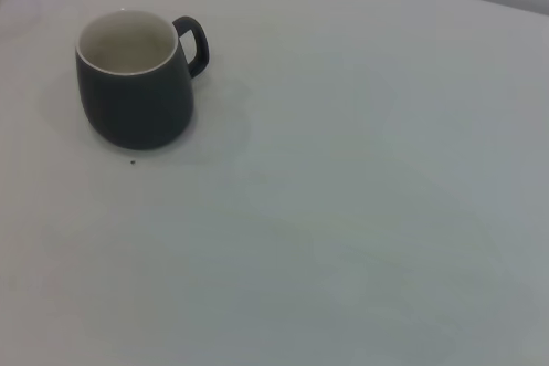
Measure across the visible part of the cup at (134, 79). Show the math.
Actual size ≈ 8.9 cm
Opposite edges: (78, 79), (190, 79)
Apparent size = 190 - 78 = 112 px
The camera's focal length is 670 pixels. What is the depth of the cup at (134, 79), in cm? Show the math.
Distance from the camera = focal length × actual size / apparent size = 670 × 8.9 / 112 = 53.2 cm
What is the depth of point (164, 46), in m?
0.563
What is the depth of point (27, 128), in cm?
59.9
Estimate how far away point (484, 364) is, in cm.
51.0
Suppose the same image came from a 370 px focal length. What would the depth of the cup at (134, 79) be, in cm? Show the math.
Distance from the camera = focal length × actual size / apparent size = 370 × 8.9 / 112 = 29.4 cm
